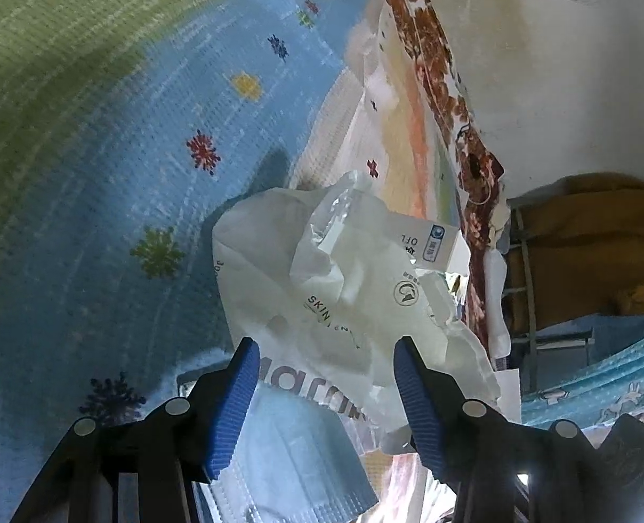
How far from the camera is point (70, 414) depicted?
2.90 inches

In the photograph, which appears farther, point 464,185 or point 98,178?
point 464,185

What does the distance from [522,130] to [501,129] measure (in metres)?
0.086

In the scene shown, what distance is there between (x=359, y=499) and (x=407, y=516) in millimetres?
320

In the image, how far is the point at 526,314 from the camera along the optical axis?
3.374 feet

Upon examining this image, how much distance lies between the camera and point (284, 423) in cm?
12.6

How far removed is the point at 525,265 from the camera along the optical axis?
1.120 metres

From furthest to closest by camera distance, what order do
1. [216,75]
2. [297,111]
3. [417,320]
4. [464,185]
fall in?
[464,185] > [297,111] > [216,75] > [417,320]

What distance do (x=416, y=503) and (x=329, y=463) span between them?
0.353 metres

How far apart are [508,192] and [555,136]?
14.34 inches

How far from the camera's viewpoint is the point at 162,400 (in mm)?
104

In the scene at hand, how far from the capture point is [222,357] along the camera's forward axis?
0.446ft

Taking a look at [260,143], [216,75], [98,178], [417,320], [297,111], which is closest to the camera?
[98,178]

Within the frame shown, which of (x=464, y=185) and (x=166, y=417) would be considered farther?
(x=464, y=185)

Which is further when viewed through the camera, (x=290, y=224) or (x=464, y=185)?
(x=464, y=185)

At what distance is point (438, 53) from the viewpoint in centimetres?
75.2

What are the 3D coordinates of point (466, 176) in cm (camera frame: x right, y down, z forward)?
(46.1, -27.4, 95.6)

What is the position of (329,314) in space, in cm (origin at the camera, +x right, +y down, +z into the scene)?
(0.3, 2.0, 12.5)

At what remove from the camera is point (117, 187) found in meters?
0.102

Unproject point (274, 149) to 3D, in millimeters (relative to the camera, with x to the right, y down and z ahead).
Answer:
(-29, -67, 188)

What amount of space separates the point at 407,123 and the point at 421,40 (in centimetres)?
44.0

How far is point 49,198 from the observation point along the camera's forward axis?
78 millimetres

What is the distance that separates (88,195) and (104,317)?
42 millimetres
